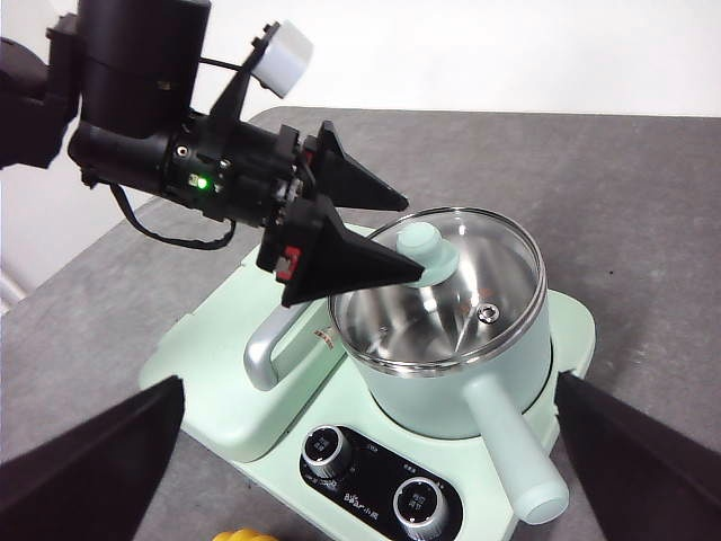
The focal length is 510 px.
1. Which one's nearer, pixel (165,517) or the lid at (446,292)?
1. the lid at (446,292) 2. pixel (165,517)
1
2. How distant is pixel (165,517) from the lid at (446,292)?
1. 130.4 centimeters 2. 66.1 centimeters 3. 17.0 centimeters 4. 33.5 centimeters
4
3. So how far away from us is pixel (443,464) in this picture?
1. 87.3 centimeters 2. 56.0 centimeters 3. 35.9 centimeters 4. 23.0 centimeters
3
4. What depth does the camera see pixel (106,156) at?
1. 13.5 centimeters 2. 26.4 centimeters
2
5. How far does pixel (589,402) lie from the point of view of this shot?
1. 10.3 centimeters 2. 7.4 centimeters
1
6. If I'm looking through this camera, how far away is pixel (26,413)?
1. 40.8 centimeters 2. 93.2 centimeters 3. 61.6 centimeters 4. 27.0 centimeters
3
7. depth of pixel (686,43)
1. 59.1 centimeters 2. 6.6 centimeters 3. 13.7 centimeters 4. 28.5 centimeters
1
